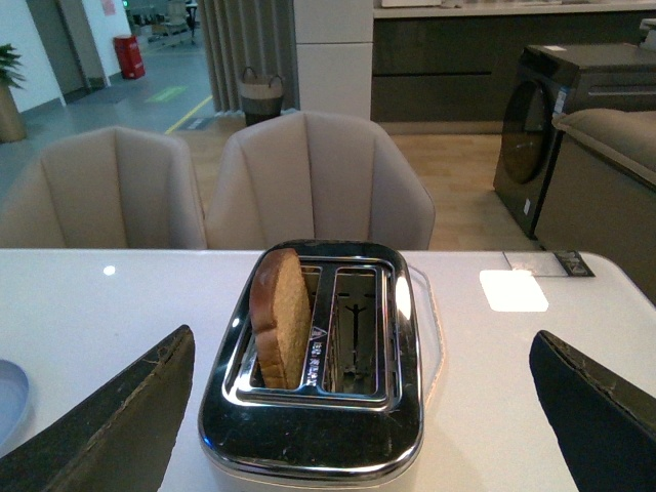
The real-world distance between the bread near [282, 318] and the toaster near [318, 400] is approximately 6.4 centimetres.
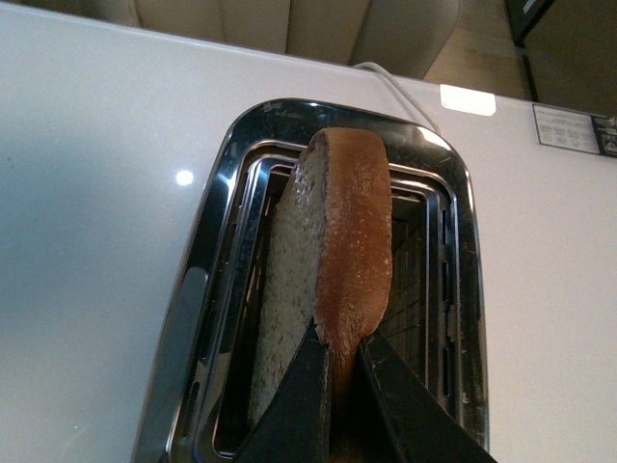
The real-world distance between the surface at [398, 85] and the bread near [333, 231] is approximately 46.6 centimetres.
